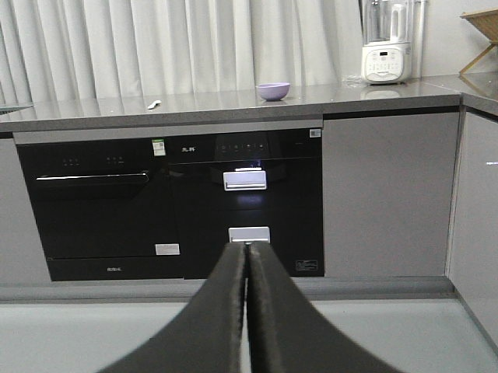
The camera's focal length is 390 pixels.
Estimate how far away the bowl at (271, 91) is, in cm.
143.0
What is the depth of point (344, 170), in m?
1.412
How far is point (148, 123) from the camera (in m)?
1.408
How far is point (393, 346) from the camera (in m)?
1.332
